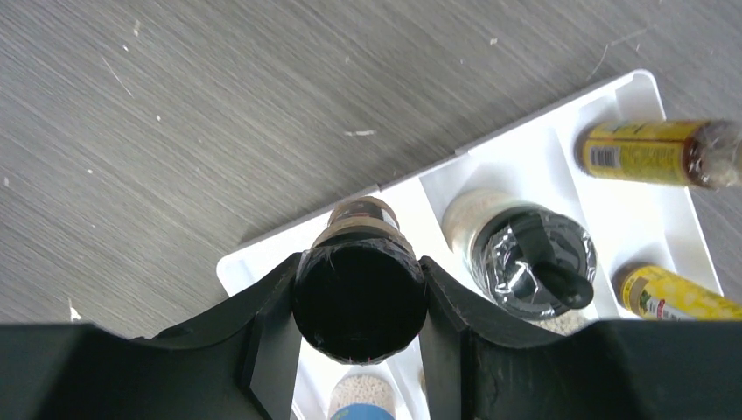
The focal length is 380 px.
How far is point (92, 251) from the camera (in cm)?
31.7
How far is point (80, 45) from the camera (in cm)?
28.6
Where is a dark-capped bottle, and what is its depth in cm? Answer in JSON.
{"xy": [360, 302], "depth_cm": 11.1}
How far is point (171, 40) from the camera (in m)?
0.286
